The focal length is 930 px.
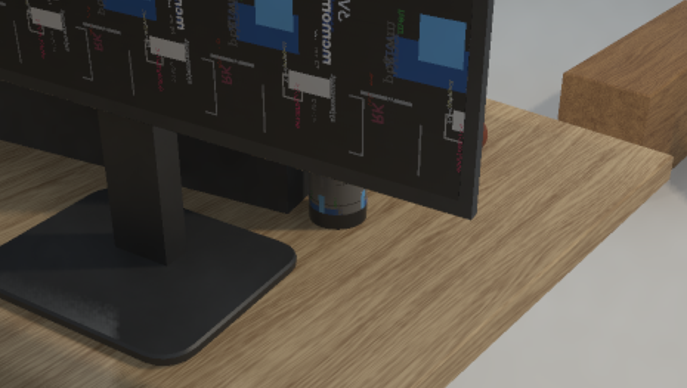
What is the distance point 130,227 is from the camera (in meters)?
0.75

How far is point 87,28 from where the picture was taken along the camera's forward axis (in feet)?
2.18

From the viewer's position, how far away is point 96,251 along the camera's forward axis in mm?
767

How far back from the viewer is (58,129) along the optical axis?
920mm

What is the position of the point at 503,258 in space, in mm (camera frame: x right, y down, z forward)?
(133, 54, 776)

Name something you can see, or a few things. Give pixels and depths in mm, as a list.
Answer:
- monitor (188, 15): 608 mm

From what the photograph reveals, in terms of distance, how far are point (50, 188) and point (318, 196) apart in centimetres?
26.2

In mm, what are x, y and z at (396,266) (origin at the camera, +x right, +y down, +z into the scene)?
(44, 59, 766)

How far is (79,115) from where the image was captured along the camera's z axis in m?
0.90

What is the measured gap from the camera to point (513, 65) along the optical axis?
9.305 feet

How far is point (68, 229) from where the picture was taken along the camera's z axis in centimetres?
79.6

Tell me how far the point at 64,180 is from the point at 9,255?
144 mm

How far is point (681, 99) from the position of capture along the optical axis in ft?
6.98
